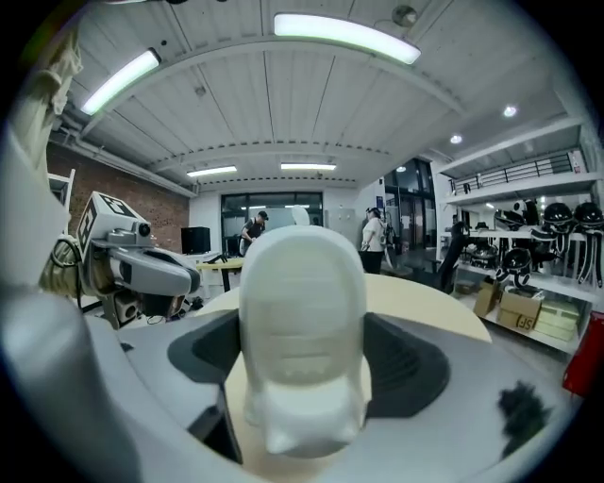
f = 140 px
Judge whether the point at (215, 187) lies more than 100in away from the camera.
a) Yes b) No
a)
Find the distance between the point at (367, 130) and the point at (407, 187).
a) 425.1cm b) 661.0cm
a)
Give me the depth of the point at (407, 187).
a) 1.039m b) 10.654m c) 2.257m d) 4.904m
d)
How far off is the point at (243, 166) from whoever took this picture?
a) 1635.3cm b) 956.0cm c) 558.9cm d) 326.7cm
d)
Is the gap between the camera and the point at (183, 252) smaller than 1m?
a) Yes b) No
b)
